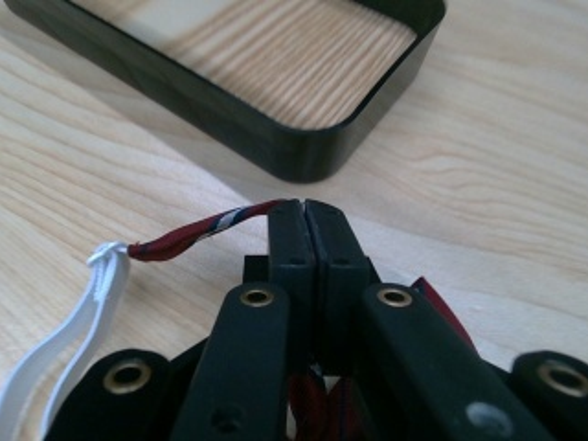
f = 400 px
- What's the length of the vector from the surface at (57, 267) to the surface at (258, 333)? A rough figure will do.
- Roughly 99 millimetres.
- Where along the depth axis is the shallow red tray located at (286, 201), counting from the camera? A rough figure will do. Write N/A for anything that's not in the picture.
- N/A
